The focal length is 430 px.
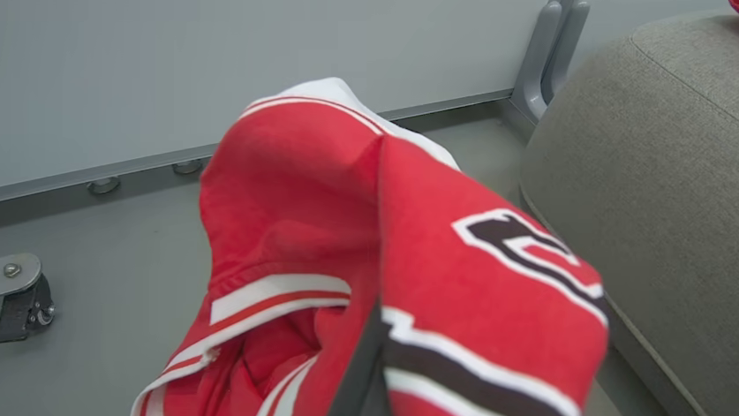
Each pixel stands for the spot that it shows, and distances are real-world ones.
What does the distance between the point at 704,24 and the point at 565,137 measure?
17.0 cm

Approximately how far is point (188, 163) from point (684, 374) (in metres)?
0.66

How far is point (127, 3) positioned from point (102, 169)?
8.20 inches

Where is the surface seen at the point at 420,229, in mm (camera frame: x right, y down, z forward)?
(10, 4, 79)

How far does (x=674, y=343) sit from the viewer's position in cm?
36.7

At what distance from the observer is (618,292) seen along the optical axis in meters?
0.42

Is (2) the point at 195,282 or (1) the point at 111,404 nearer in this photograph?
(1) the point at 111,404

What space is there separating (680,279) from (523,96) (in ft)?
1.54

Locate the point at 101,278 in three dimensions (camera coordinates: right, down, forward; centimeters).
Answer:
(-31.0, 8.3, 53.7)

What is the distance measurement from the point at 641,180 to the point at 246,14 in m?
0.44

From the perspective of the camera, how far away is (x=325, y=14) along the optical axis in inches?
20.39

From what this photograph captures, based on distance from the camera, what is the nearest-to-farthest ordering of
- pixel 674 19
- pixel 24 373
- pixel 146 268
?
1. pixel 674 19
2. pixel 24 373
3. pixel 146 268

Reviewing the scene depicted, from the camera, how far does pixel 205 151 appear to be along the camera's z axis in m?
0.59

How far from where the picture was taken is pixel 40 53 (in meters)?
0.43

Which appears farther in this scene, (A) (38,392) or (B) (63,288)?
(B) (63,288)

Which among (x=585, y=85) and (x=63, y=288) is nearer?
(x=585, y=85)

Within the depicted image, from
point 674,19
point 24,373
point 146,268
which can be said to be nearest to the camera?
point 674,19

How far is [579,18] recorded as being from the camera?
677mm

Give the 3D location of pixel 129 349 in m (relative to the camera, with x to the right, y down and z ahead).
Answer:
(-0.253, 0.150, 0.484)

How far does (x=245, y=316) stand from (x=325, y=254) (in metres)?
0.03

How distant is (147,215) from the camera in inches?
23.67

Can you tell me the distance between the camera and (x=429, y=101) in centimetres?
69.4

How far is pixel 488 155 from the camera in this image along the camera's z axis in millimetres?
740
